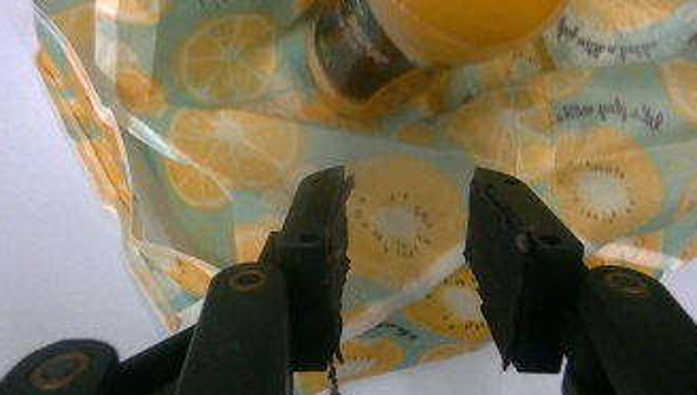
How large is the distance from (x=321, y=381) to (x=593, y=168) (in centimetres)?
14.0

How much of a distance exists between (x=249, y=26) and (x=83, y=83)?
6.8 cm

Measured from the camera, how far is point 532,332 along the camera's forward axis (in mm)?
77

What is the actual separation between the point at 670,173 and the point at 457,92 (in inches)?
3.55

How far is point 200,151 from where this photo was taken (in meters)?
0.16

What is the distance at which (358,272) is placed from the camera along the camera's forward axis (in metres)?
0.16

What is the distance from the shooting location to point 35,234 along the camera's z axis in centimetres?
20.2

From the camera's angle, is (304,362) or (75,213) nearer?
(304,362)

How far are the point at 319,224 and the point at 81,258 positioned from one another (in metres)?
0.17

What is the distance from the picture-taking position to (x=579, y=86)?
0.17m

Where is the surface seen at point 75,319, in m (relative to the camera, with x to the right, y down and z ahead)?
(-0.119, 0.053, 0.205)

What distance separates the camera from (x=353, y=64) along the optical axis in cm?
16.5

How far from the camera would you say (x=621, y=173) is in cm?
16.5

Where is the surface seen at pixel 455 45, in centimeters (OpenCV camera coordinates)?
(2.6, -3.6, 10.9)

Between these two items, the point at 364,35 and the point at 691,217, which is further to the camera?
the point at 691,217

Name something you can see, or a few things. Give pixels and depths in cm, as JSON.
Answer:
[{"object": "fruit-print bag", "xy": [232, 60], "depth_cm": 20.5}]

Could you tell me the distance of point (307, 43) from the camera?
0.686ft

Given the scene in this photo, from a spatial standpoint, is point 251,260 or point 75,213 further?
point 75,213
